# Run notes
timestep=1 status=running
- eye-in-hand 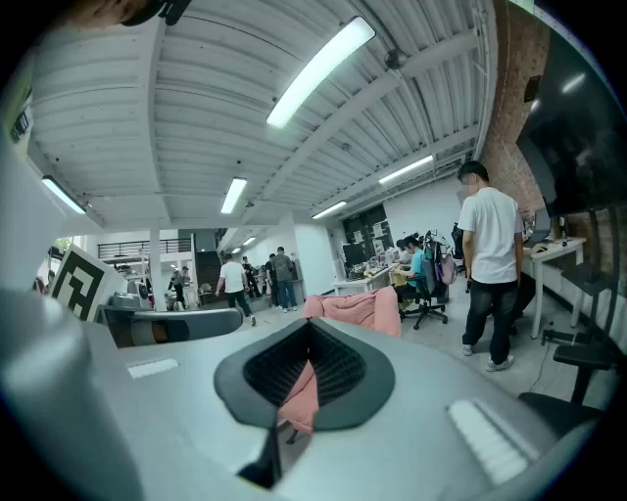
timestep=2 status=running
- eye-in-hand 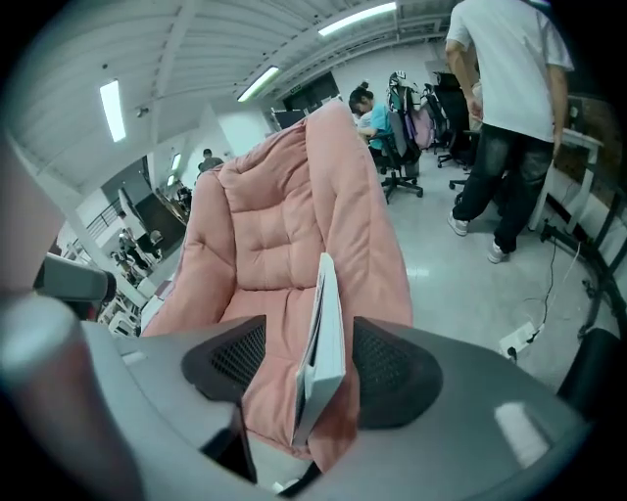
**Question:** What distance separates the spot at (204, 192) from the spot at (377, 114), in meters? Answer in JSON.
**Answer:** {"estimate_m": 1.53}

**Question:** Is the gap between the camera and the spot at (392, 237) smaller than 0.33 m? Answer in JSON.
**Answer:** {"estimate": true}

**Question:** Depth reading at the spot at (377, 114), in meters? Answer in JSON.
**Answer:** {"estimate_m": 1.02}

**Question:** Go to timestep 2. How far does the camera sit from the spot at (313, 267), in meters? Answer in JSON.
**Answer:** {"estimate_m": 0.40}

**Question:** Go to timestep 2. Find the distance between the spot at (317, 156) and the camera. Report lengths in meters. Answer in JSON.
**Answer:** {"estimate_m": 0.32}

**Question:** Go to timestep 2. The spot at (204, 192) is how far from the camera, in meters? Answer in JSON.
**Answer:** {"estimate_m": 0.49}

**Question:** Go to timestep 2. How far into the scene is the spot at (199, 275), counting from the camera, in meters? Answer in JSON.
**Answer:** {"estimate_m": 0.40}

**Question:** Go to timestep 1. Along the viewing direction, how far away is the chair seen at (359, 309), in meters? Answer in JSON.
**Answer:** {"estimate_m": 0.90}

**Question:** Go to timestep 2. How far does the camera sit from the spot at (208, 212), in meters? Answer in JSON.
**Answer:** {"estimate_m": 0.48}

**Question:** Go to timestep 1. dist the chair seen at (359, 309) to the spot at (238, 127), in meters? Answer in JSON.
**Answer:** {"estimate_m": 2.39}

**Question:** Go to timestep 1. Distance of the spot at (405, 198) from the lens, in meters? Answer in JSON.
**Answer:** {"estimate_m": 4.18}

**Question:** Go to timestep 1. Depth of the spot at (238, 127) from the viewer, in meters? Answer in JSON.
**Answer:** {"estimate_m": 1.49}

